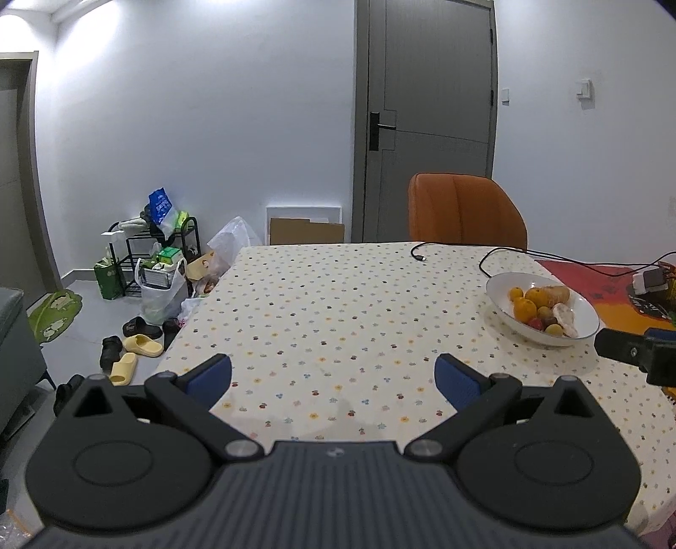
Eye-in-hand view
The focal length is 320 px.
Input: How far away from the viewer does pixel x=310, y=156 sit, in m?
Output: 1.752 meters
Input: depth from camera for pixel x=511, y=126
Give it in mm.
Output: 1458 millimeters
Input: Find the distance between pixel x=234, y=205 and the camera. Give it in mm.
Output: 1866 millimeters
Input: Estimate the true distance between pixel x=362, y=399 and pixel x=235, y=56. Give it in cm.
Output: 196.5 centimeters
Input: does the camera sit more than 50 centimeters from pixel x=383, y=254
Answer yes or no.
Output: yes
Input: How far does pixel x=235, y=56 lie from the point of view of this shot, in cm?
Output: 145.5 centimeters
